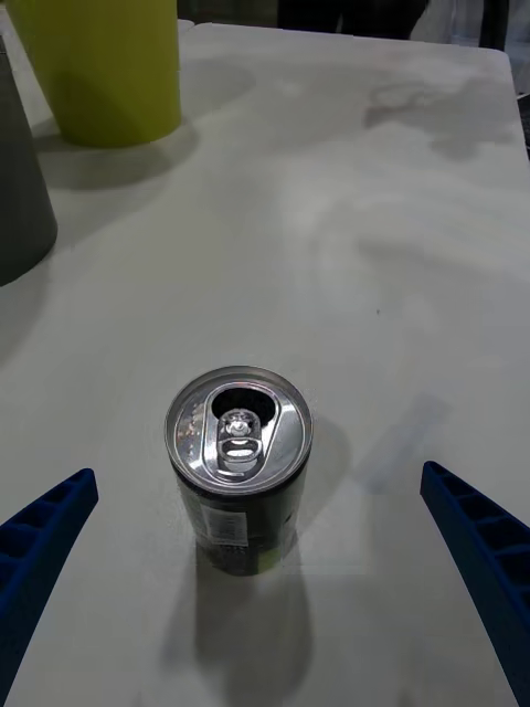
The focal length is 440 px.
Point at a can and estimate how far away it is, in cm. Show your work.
Pixel: (237, 455)
Endpoints: (180, 488), (309, 448)
Size in the image = sqrt((309 - 180)^2 + (488 - 448)^2) = 135 px
Physical size ≈ 4.6 cm
Depth = focal length * physical size / size in the image = 440 * 4.6 / 135 = 15.0 cm
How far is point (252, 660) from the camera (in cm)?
19.3
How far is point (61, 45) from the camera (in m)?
0.430
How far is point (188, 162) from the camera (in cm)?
49.5
